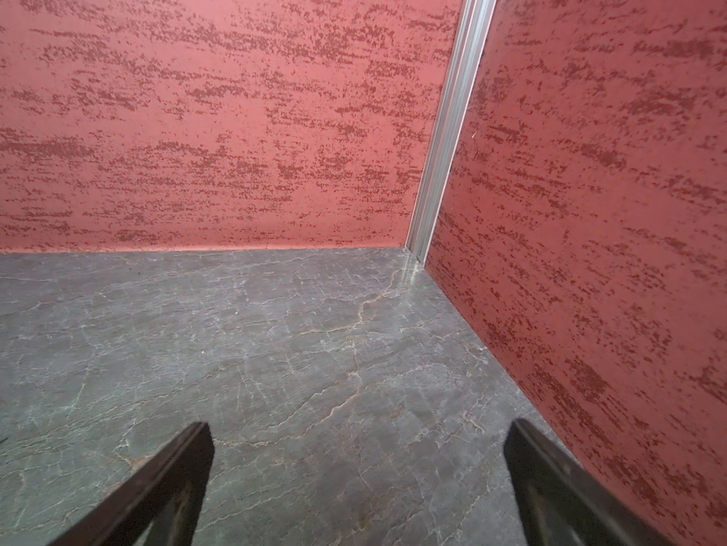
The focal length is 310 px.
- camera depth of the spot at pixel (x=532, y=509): 8 centimetres
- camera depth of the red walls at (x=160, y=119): 39 centimetres
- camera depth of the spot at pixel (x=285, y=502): 22 centimetres
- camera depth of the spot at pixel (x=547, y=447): 8 centimetres
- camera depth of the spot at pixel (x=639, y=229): 27 centimetres
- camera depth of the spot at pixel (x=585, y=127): 31 centimetres
